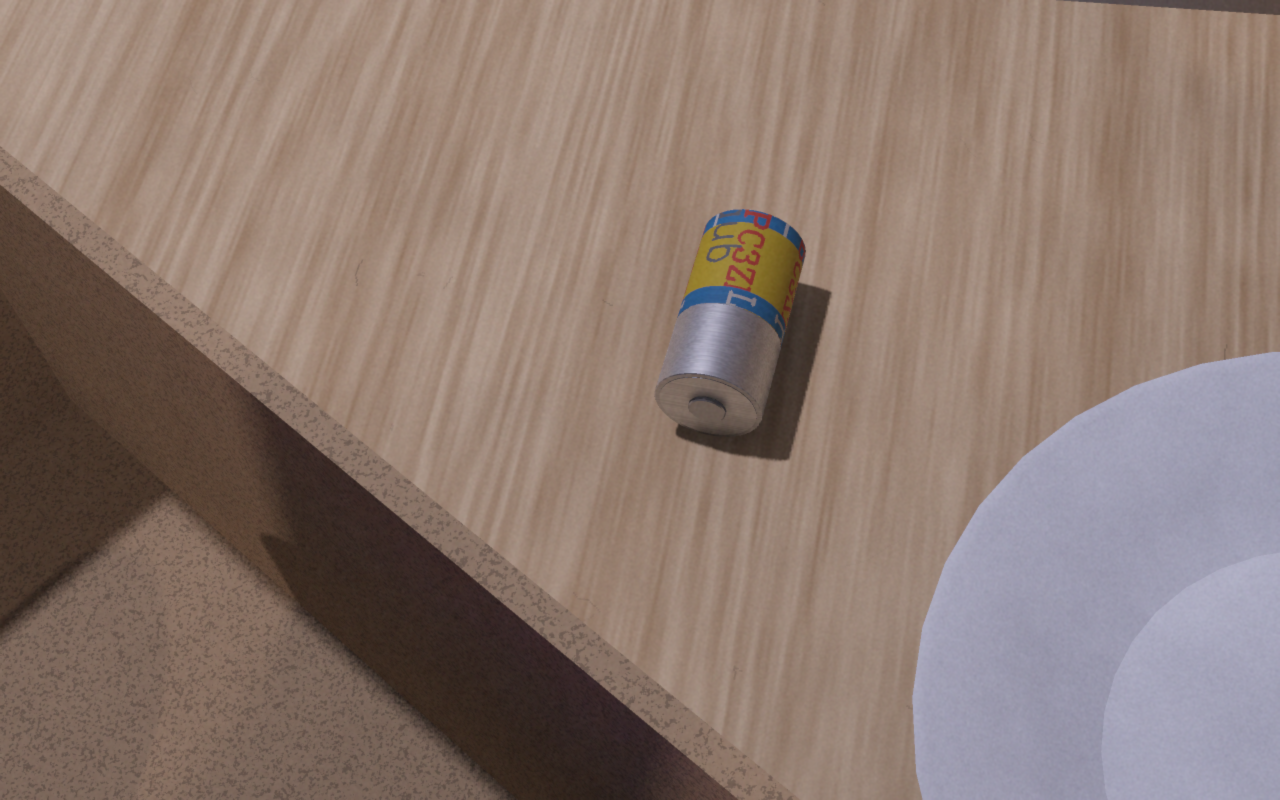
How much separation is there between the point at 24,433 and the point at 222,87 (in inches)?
4.82

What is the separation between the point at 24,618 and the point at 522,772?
136 mm

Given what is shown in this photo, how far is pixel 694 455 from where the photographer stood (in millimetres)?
434

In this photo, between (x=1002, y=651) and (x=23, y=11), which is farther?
(x=23, y=11)

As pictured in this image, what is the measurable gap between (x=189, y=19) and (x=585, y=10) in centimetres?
11.7

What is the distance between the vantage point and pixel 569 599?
41.6 cm

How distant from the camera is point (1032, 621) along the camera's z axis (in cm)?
38.8

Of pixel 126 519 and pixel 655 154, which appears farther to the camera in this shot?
pixel 655 154

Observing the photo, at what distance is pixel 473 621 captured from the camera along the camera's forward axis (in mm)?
303

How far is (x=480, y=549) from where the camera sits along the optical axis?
28.6 centimetres

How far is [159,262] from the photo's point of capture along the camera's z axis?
0.482 meters

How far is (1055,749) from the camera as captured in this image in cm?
37.7

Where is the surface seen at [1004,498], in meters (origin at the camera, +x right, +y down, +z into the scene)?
(0.079, 0.021, 0.393)

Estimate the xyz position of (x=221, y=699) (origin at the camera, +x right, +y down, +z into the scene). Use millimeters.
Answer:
(-93, 67, 405)

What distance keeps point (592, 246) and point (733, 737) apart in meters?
0.142

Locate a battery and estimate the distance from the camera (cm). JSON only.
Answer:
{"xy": [731, 324], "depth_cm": 42.3}

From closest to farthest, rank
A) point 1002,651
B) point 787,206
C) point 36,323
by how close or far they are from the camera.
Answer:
point 1002,651
point 36,323
point 787,206

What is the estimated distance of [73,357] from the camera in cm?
41.0
